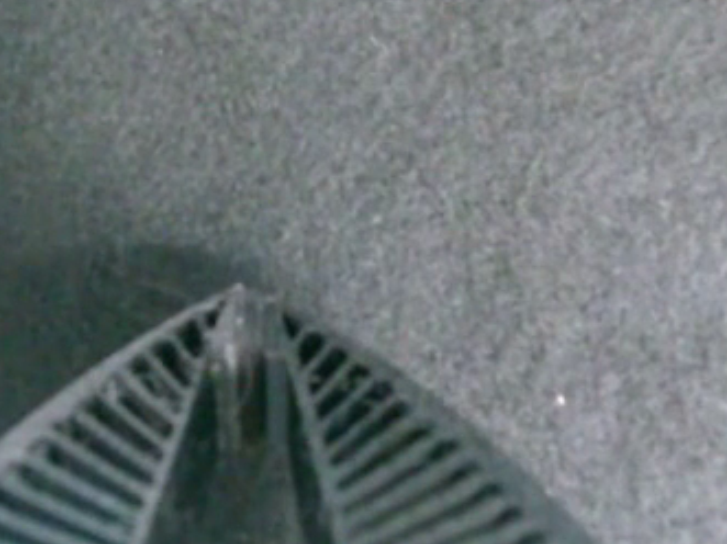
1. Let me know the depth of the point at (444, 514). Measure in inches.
About 3.7in
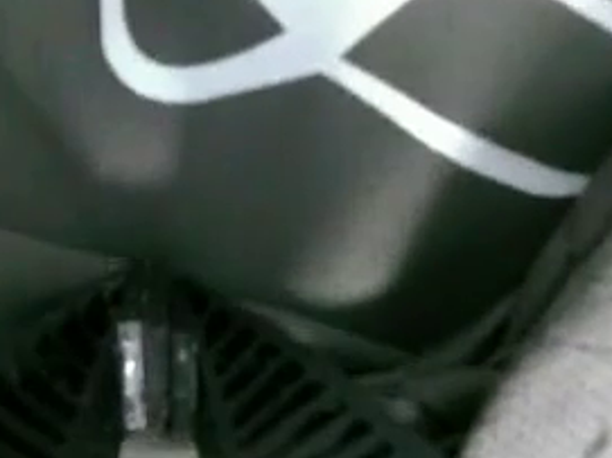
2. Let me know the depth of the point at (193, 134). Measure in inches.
About 5.2in
